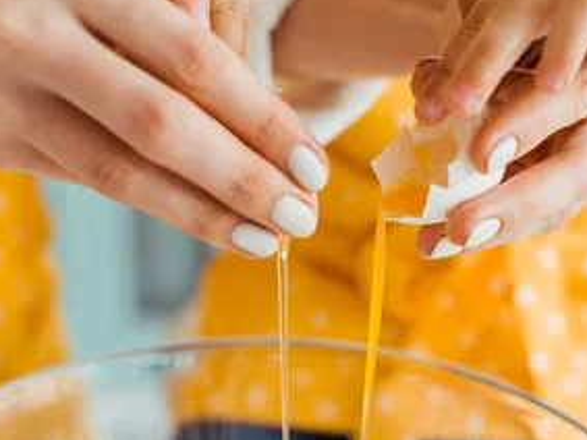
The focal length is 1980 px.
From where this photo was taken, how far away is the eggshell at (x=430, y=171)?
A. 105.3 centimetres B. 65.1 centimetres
B
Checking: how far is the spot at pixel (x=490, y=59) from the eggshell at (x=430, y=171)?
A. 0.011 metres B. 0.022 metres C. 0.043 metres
C
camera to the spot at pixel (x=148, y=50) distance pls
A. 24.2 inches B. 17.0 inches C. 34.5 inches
A
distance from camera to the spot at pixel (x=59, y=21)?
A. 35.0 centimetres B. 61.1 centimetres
B
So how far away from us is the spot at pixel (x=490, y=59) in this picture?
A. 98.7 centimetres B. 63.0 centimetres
B
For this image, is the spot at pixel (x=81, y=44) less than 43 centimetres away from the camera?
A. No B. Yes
A
